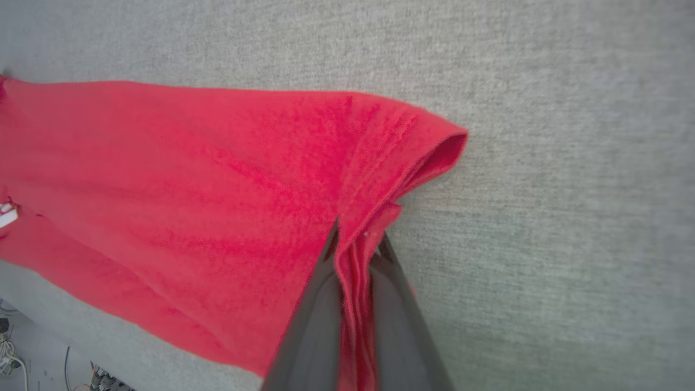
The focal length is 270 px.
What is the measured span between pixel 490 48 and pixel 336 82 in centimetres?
5.7

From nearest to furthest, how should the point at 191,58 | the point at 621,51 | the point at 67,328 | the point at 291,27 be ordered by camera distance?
the point at 621,51 → the point at 291,27 → the point at 191,58 → the point at 67,328

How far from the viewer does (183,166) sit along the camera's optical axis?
5.19 inches

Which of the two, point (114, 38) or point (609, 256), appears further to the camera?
point (114, 38)

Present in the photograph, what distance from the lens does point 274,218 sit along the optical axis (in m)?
0.115

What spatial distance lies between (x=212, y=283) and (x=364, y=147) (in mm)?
98

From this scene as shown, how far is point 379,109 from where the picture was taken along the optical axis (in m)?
0.093

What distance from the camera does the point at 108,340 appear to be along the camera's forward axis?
0.178 m

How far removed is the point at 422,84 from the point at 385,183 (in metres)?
0.041

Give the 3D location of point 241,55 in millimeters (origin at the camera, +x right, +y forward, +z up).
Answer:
(-50, 125, 66)

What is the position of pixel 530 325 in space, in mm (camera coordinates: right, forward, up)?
(61, 87, -43)

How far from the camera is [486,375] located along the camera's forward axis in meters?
0.092

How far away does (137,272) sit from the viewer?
0.479 feet

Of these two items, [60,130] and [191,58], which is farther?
[60,130]

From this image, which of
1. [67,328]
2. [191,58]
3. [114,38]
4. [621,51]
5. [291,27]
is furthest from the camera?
[67,328]

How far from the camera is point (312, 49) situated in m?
0.112

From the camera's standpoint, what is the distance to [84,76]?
0.563ft

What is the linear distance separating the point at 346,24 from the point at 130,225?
15.2cm

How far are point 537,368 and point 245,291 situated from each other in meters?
0.116

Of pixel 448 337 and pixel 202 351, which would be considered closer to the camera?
pixel 448 337

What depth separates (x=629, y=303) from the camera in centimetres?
7.7

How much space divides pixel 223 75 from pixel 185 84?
2.5cm

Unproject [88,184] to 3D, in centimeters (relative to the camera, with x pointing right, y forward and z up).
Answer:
(-15.8, 15.7, 0.7)
